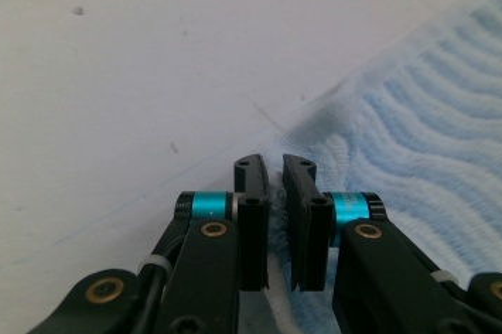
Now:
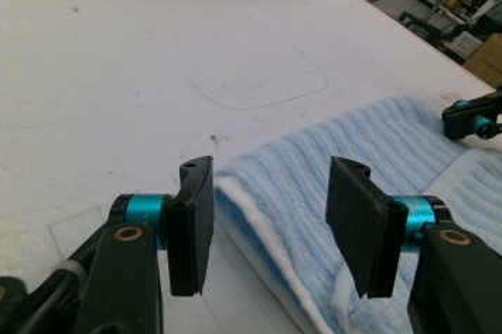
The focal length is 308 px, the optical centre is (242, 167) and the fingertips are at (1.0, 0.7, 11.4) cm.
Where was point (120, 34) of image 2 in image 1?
[143, 37]
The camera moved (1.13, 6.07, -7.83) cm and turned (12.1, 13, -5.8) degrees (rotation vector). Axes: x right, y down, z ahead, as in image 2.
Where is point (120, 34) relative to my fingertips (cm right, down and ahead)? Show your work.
In image 1: (143, 37)
Lens distortion: small
Corrected for the turn = (143, 37) rotated by (-12.1, -13, 5.8) degrees = (80, 87)
Parallax in y = 87 - 34 = 53 px
Pixels from centre = 87 - 167 = -80 px
Depth = (focal length * move down - pixels from centre * move ahead) / parallax = (308 * 6.07 - (-80) * (-7.83)) / 53 = (1869.56 - 626.4) / 53 = 1243.16 / 53 = 23.5 cm
Right of the camera = (x - centre x) * depth / focal length = (120 - 242) * 23.5 / 308 = -9.3 cm
Down from the camera = (y - centre y) * depth / focal length = (34 - 167) * 23.5 / 308 = -10.1 cm
From the fingertips = (right, down, depth) - fingertips = (-9.3, -10.1, 23.5) - (1.0, 0.7, 11.4) = (-10.3, -10.8, 12.1) cm
Would closing now pinch that exact spot? no
